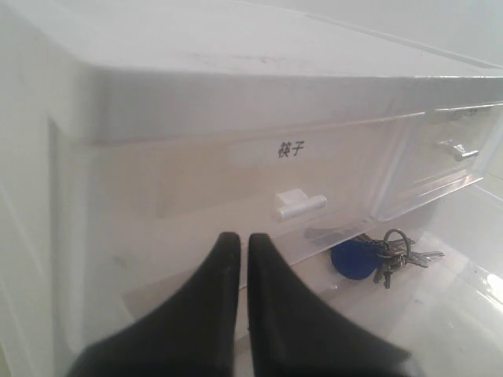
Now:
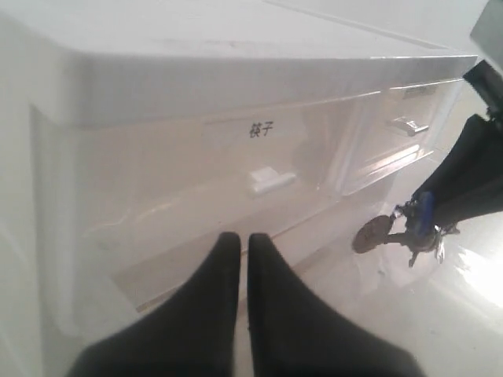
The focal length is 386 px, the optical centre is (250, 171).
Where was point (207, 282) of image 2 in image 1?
on the gripper
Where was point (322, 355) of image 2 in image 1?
on the gripper
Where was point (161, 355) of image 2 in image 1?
on the gripper
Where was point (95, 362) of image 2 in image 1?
on the gripper
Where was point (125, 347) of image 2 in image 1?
on the gripper
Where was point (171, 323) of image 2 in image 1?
on the gripper
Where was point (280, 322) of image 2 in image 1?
on the gripper
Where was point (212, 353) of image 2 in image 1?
on the gripper
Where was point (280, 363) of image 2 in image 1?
on the gripper
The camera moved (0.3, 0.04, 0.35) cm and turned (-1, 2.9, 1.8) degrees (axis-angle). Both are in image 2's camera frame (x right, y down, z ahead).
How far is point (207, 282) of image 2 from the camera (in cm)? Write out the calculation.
Match in image 1: it moves with the camera, so can't triangulate
Depth ≈ 8.5 cm
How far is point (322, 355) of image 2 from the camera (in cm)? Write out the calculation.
Match in image 1: it moves with the camera, so can't triangulate
Depth ≈ 5.3 cm
